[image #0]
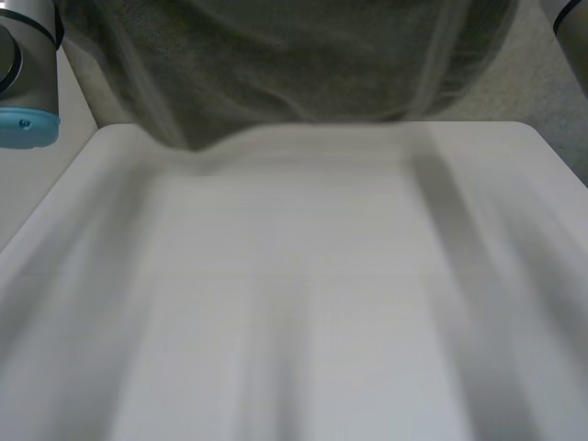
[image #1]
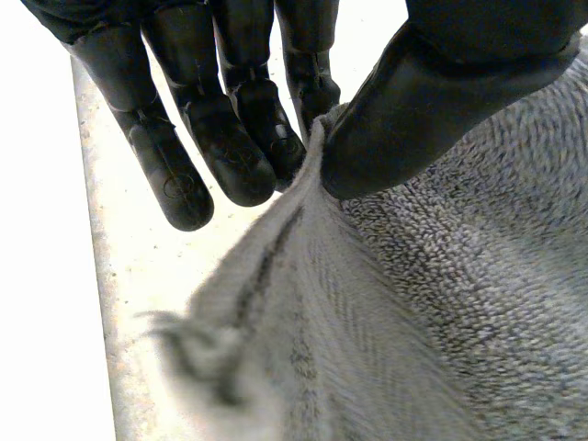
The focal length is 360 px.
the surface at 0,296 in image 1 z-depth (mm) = 440
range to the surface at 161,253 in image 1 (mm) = 582
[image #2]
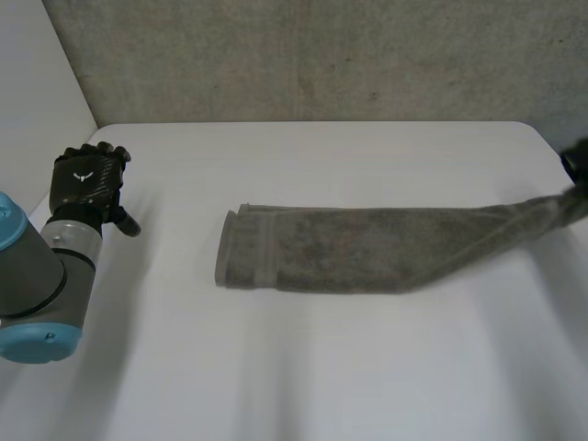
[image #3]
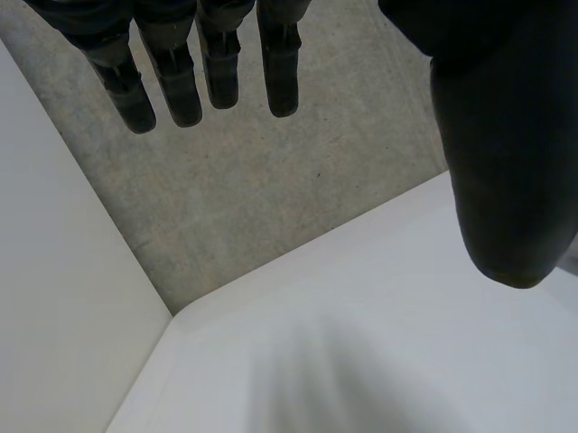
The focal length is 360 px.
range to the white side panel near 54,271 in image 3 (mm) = 421
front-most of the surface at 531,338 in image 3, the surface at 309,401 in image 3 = surface at 531,338 in image 3
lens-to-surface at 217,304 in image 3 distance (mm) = 577
